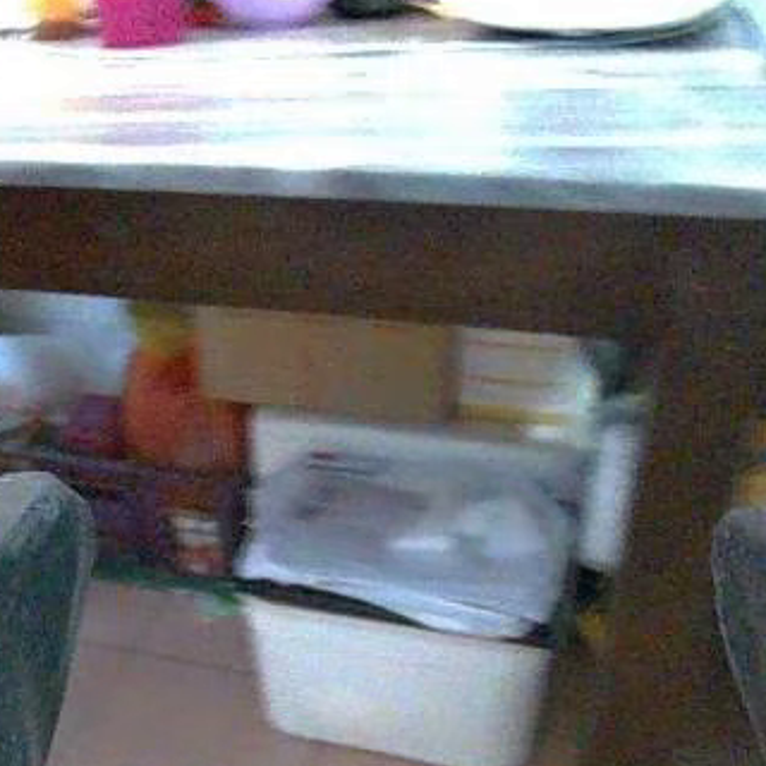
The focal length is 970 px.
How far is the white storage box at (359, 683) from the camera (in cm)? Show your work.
Physical size ≈ 29.5 cm
Edges: (257, 666), (538, 713)
Size in pixels = √((538 - 257)² + (713 - 666)²) = 285 px
Distance = focal length × physical size / size in pixels = 970 × 29.5 / 285 = 100.4 cm
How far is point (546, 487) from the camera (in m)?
1.031
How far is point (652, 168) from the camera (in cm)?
47.3
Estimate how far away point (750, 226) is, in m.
0.476
